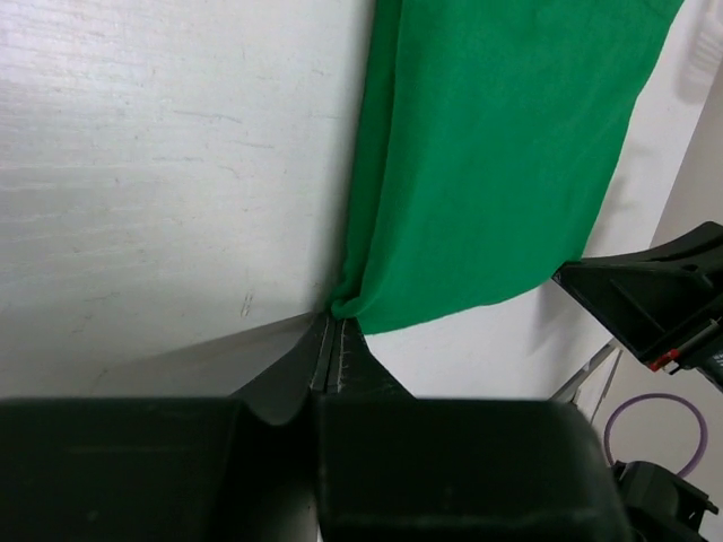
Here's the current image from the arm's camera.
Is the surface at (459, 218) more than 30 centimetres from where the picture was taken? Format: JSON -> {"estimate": false}
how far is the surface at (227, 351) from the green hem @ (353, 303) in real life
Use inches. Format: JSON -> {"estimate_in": 1.7}
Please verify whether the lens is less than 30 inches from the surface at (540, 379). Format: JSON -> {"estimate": true}
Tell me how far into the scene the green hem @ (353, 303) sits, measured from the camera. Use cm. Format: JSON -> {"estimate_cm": 14.3}
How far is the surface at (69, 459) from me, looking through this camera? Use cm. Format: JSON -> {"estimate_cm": 3.1}
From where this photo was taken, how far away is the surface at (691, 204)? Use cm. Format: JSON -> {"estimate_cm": 60.1}
